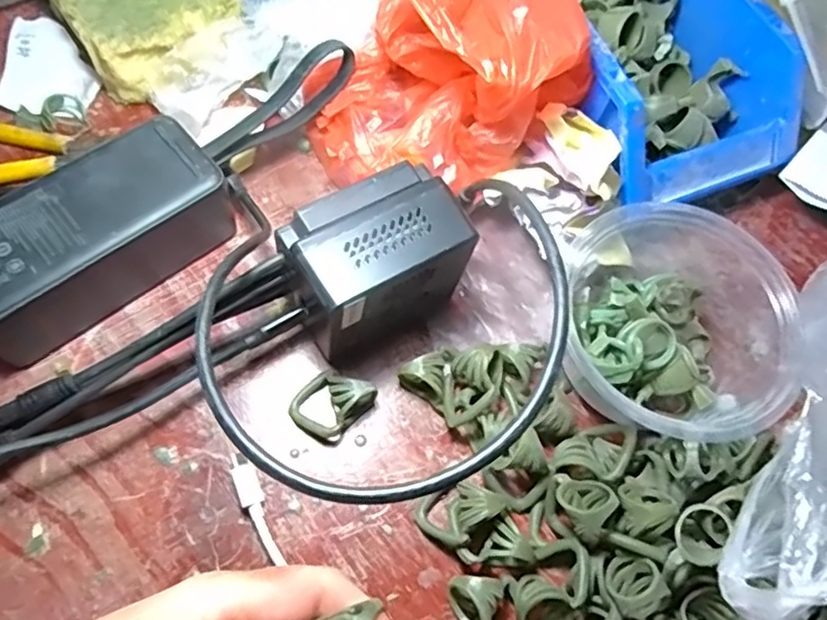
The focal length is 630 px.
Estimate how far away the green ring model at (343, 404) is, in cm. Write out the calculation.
Opposite edges: (311, 436), (367, 381)
Physical span ≈ 3.7 cm
Span in the image = √((367 − 311)² + (436 − 381)²) = 78 px
Depth = focal length × physical span / span in the image = 630 × 3.7 / 78 = 29.9 cm
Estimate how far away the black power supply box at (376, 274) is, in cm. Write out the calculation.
Opposite edges: (299, 294), (461, 206)
Physical span ≈ 8.8 cm
Span in the image = √((461 − 299)² + (294 − 206)²) = 184 px
Depth = focal length × physical span / span in the image = 630 × 8.8 / 184 = 30.1 cm
